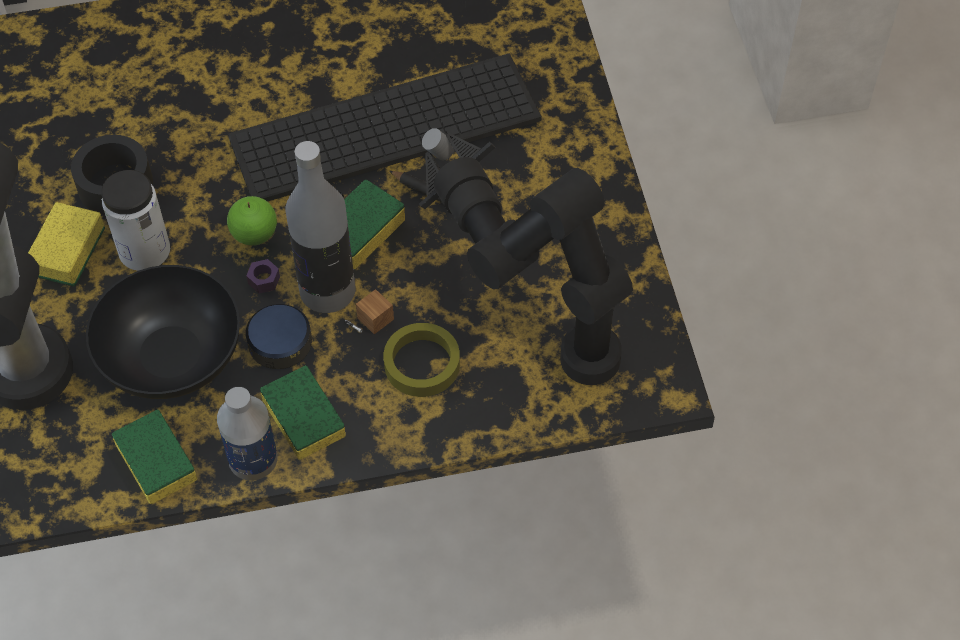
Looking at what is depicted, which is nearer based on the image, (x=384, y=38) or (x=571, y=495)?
(x=384, y=38)

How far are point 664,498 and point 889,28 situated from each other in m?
0.985

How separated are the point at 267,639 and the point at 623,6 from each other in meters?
1.516

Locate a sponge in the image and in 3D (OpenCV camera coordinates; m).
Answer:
(154, 456), at (-0.409, 0.171, 2.105)

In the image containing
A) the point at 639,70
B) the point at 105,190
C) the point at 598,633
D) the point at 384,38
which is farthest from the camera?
the point at 639,70

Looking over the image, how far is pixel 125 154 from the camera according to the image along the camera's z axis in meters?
2.373

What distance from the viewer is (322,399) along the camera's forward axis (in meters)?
2.149

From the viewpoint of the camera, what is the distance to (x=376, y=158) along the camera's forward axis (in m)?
2.381

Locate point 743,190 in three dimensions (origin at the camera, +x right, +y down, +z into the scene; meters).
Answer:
(0.500, -0.246, 3.184)

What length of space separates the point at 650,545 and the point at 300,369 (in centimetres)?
85.8

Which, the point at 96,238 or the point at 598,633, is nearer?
the point at 96,238

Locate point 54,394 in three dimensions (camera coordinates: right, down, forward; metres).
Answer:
(-0.552, 0.097, 2.175)

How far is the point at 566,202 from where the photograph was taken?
1.965 m

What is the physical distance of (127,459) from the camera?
2.103 m

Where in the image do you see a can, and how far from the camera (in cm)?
(278, 336), 219.5 cm

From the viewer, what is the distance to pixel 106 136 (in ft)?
7.751

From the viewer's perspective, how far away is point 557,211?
6.427 ft

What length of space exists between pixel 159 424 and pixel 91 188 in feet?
1.266

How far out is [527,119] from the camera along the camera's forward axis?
7.939 ft
